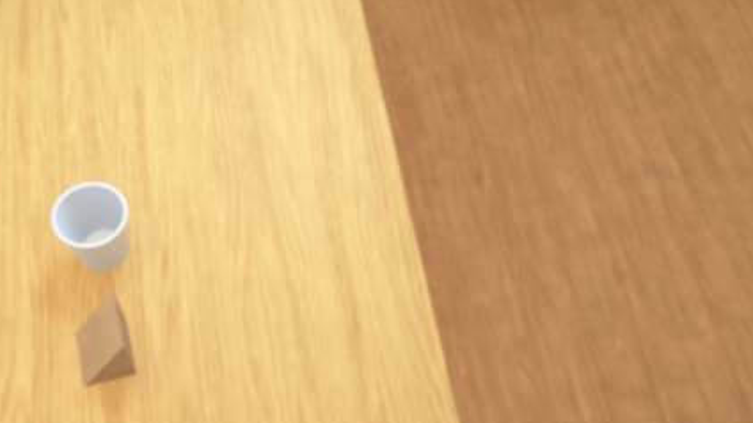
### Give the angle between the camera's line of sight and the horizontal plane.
58 degrees.

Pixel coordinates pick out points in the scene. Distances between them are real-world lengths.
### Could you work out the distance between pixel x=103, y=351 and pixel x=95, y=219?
183 mm.

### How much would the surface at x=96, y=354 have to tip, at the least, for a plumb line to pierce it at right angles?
54 degrees.

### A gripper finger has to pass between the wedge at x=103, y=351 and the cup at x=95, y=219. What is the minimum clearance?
57 mm.

